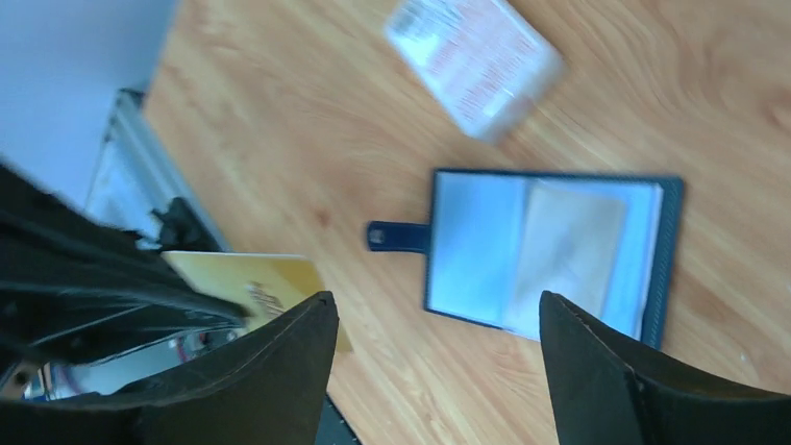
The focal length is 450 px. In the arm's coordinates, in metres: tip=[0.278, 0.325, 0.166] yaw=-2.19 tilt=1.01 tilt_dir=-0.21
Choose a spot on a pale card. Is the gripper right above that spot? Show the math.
Pale card: at (573, 245)
Spot straight below the gripper: (561, 278)
Error right in the picture ≈ 0.011 m
Error up in the picture ≈ 0.020 m
Picture right, in the arm's axes = (cos(yaw), sin(yaw)) = (cos(-2.19), sin(-2.19)) = (-0.580, -0.814)
Picture up, in the arm's axes = (-sin(yaw), cos(yaw)) = (0.814, -0.580)
Move = error right * picture right + error up * picture up = 0.011 * (-0.580, -0.814) + 0.020 * (0.814, -0.580) = (0.010, -0.021) m
New position = tip + move = (0.278, 0.325) + (0.010, -0.021) = (0.288, 0.304) m
Length of the move = sqrt(0.010^2 + (-0.021)^2) = 0.023 m
Lined up (within 0.02 m)? 0.023 >= 0.02, so no
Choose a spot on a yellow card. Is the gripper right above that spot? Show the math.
Yellow card: at (261, 292)
Spot straight below the gripper: (561, 278)
Error right in the picture ≈ -0.069 m
Error up in the picture ≈ 0.001 m
Picture right, in the arm's axes = (cos(yaw), sin(yaw)) = (cos(-2.19), sin(-2.19)) = (-0.580, -0.814)
Picture up, in the arm's axes = (-sin(yaw), cos(yaw)) = (0.814, -0.580)
Move = error right * picture right + error up * picture up = -0.069 * (-0.580, -0.814) + 0.001 * (0.814, -0.580) = (0.041, 0.056) m
New position = tip + move = (0.278, 0.325) + (0.041, 0.056) = (0.319, 0.381) m
Length of the move = sqrt(0.041^2 + 0.056^2) = 0.069 m
Lined up (within 0.02 m)? 0.069 >= 0.02, so no
